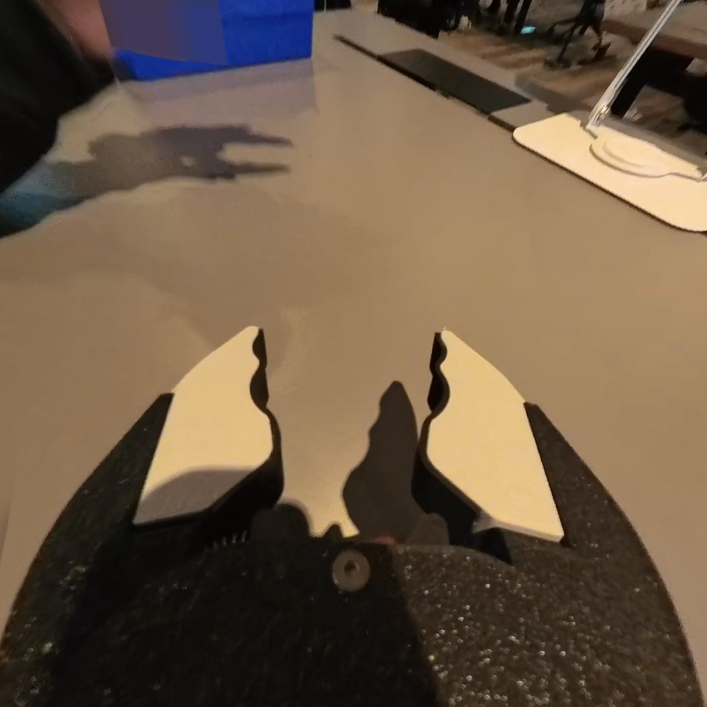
[INFO] farther-by pixel (462, 212) vs the dark sleeve at (8, 94): 4.1 inches
[INFO] true distance pixel (462, 212) to pixel (247, 110): 12.0 inches
[INFO] nearest pick (the table at (338, 237), pixel (390, 324)): pixel (390, 324)
[INFO] pixel (130, 201) depth (from camera): 10.8 inches
[INFO] estimated 3D distance, the dark sleeve at (8, 94) to the table at (338, 237): 8.9 inches
